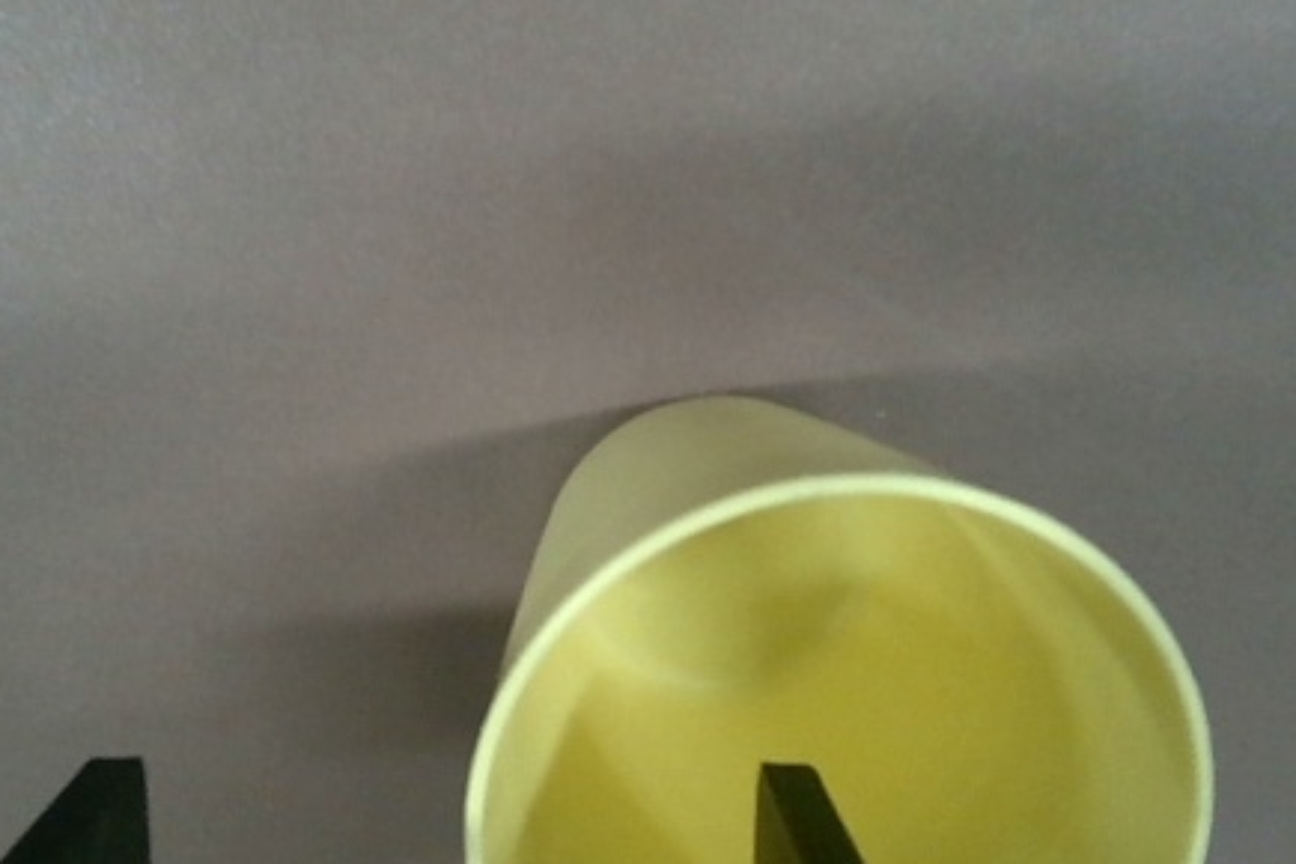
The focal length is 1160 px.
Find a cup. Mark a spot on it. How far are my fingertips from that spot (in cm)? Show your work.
Where the fingertips would meet: pixel (449, 842), depth: about 16.4 cm
Cup: pixel (761, 588), depth: about 19.5 cm
Forward = object depth - fingertip depth = 19.5 - 16.4 = 3.1 cm
Right of the fingertips: about 5.1 cm
Down from the fingertips: about -3.1 cm
Total distance = sqrt(forward^2 + right^2 + down^2) = sqrt(3.1^2 + 5.1^2 + (-3.1)^2) = 6.7 cm
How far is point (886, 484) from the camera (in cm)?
11.0
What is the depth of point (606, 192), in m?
0.182
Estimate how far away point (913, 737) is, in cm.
16.8
